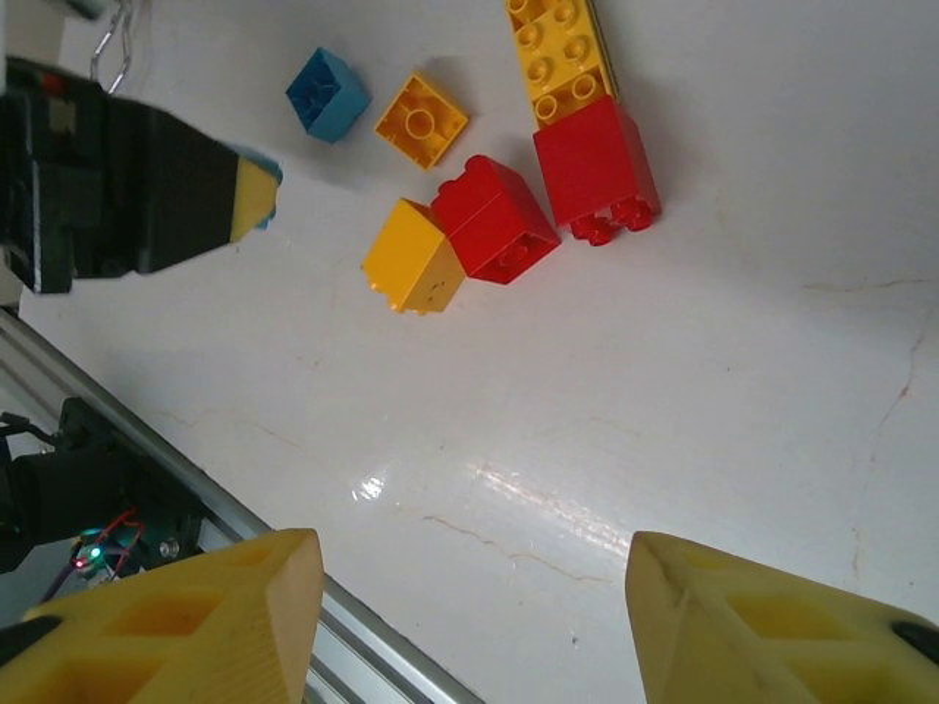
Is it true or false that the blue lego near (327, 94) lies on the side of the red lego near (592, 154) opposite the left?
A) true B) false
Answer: B
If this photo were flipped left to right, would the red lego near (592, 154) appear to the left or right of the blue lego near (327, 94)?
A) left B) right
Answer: A
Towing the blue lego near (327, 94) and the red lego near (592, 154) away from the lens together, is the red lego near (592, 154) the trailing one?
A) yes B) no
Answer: A
